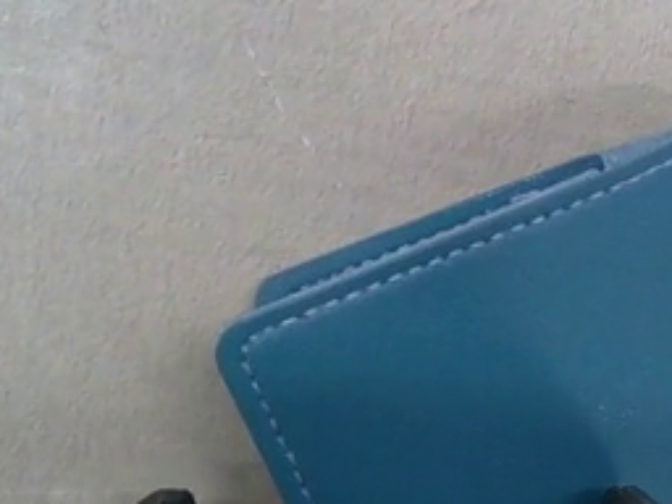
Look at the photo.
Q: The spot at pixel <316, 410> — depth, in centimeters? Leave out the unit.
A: 13.9
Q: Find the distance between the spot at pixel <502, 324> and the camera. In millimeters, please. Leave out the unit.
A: 140
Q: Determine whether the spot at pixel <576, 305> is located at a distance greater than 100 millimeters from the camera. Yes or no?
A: yes
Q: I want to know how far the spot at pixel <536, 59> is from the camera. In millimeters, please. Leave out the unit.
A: 156
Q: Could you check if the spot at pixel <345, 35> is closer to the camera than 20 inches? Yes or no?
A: yes
